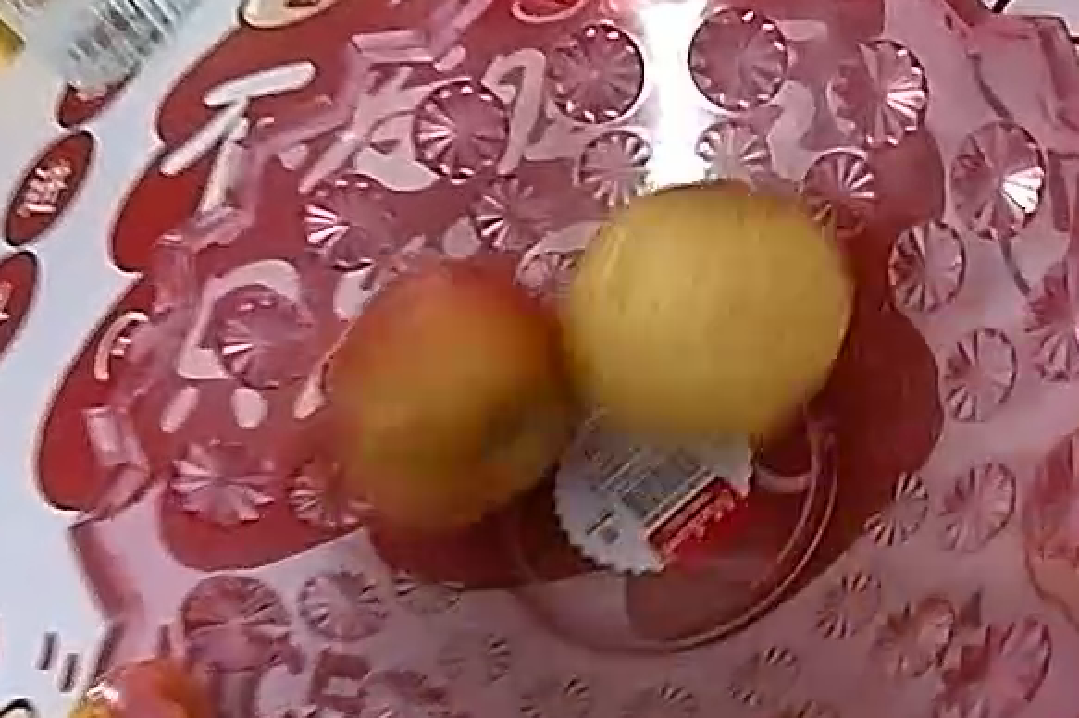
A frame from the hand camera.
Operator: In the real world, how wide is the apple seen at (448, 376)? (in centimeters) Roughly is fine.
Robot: 6 centimeters.
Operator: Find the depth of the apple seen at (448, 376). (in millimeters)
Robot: 260 millimeters.
